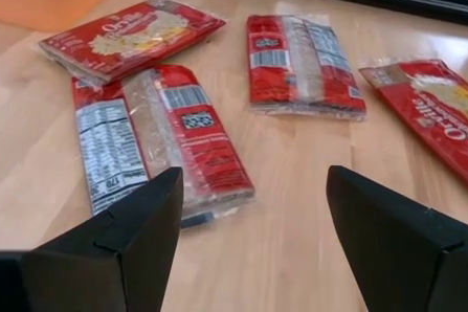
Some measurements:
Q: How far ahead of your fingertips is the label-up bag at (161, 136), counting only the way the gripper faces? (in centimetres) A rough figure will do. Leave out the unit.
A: 14
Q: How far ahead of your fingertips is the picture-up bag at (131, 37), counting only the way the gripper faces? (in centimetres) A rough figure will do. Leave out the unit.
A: 25
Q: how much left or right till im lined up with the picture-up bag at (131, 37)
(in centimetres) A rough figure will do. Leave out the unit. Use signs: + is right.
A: -10
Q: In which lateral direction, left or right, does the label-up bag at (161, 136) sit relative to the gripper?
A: left
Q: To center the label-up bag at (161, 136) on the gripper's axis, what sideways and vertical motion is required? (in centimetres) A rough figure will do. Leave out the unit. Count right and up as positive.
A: (-6, -4)
